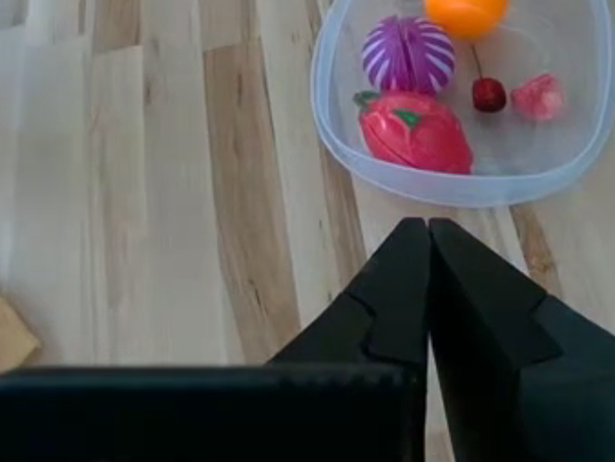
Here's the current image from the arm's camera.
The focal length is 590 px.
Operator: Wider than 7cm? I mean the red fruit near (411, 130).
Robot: Nope.
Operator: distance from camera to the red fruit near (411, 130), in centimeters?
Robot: 33.1
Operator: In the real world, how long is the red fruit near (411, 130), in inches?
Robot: 2.4
